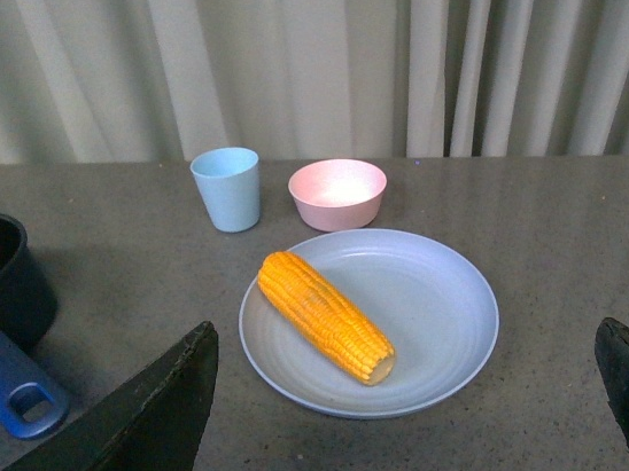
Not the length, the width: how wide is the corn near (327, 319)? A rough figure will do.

about 5 cm

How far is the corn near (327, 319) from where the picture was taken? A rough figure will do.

about 37 cm

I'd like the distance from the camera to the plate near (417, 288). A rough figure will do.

about 46 cm

